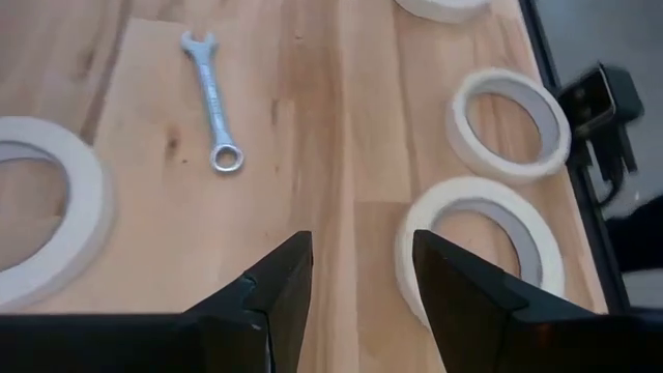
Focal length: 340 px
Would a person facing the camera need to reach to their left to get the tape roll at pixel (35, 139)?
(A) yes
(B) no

(B)

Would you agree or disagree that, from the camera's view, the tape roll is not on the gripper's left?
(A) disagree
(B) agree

(A)

